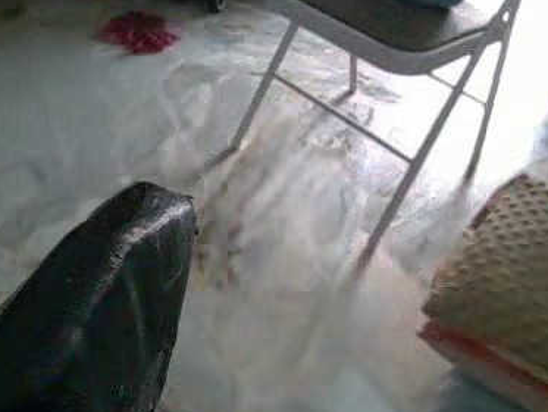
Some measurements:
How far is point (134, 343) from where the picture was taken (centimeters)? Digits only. 8.1
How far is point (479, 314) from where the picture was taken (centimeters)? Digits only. 58.0
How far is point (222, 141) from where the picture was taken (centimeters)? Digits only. 139.2
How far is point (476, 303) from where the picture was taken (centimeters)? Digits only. 58.4
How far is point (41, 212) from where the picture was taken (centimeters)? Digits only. 118.7
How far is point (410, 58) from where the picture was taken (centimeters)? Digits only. 94.6
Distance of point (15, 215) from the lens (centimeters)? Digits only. 117.9
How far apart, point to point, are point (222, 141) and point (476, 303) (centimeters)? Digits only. 90.2
